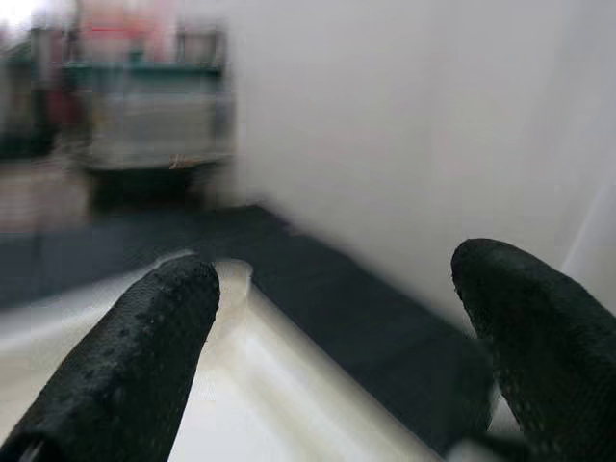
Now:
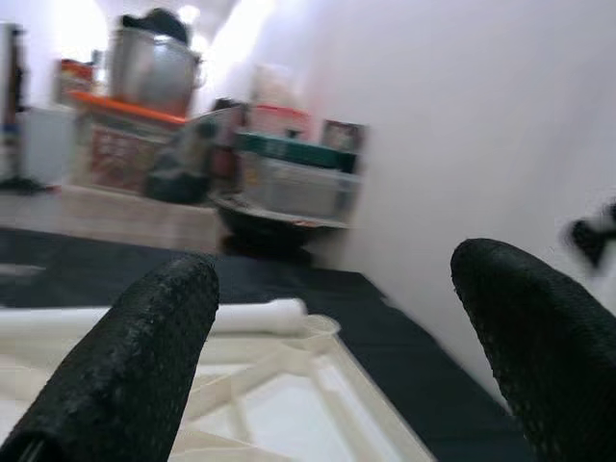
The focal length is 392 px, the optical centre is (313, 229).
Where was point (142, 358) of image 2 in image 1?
on the gripper
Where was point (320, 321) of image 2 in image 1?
hidden
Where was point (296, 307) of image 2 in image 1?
hidden
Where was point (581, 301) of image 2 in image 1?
on the gripper
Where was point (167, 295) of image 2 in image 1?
on the gripper
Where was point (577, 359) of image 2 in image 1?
on the gripper
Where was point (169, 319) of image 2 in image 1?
on the gripper
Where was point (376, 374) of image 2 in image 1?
[292, 322]
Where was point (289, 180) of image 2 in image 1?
[147, 116]
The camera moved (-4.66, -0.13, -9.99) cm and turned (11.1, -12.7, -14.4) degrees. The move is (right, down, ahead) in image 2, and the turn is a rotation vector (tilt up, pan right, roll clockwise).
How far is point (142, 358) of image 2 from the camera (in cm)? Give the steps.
Same point in image 1: it moves with the camera, so can't triangulate
Estimated depth ≈ 6.3 cm
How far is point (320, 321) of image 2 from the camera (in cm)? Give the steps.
Same point in image 1: hidden, so can't triangulate
Estimated depth ≈ 54.4 cm
